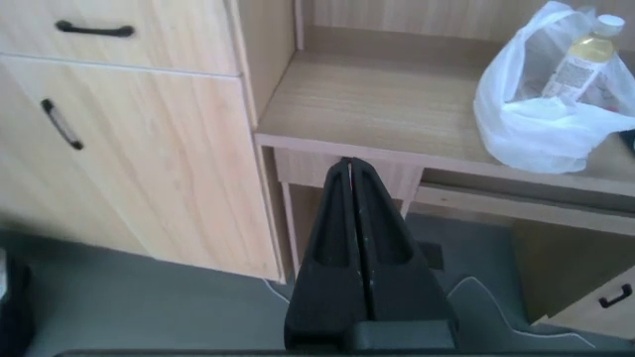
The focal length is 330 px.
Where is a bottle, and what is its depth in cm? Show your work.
Position in the image: (589, 54)
Edges: (570, 47), (599, 71)
Size in the image = sqrt((599 - 570)^2 + (71 - 47)^2) = 38 px
Actual size: about 5.7 cm
Depth = focal length * actual size / size in the image = 330 * 5.7 / 38 = 49.5 cm
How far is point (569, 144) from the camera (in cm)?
45.9
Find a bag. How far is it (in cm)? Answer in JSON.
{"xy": [541, 132], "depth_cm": 44.9}
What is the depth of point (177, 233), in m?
0.840
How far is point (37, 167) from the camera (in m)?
0.729
